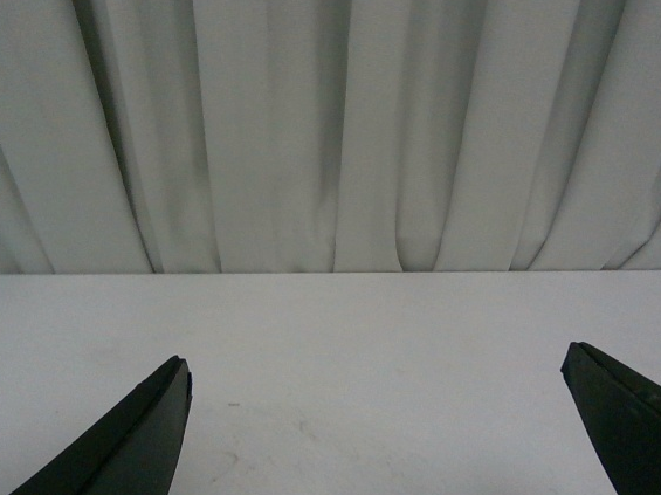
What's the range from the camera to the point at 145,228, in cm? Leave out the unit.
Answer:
56.2
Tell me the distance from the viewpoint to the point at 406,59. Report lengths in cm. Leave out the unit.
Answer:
43.7
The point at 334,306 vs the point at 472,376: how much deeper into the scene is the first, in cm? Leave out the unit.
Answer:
9.5
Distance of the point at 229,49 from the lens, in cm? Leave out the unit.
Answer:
42.1
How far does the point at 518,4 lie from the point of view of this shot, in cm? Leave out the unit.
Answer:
40.7
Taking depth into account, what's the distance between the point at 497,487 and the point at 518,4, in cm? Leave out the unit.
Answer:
39.8
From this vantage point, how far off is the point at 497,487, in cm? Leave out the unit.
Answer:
34.9
